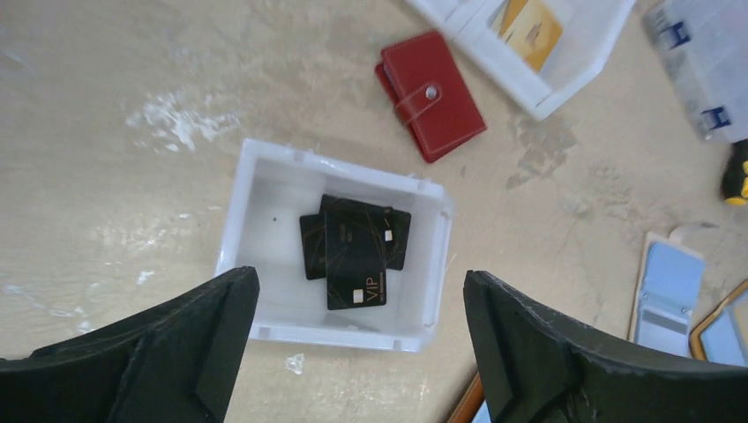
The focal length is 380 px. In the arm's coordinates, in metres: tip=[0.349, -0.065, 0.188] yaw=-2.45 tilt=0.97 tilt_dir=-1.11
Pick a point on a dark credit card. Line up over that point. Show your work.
Dark credit card: pixel (354, 238)
Going straight down, the gripper lands at: (297, 262)
Error right in the image ≈ 0.046 m
Error up in the image ≈ 0.020 m
Image right, in the arm's axes = (cos(yaw), sin(yaw)) = (cos(-2.45), sin(-2.45)) = (-0.770, -0.638)
Image up, in the arm's axes = (-sin(yaw), cos(yaw)) = (0.638, -0.770)
Move = error right × image right + error up × image up = 0.046 × (-0.770, -0.638) + 0.020 × (0.638, -0.770) = (-0.023, -0.045) m
Target = tip + move = (0.349, -0.065) + (-0.023, -0.045) = (0.326, -0.110) m
Distance to move = √((-0.023)² + (-0.045)²) = 0.051 m
Lined up before the move (within 0.02 m)? 0.051 ≥ 0.02, so no
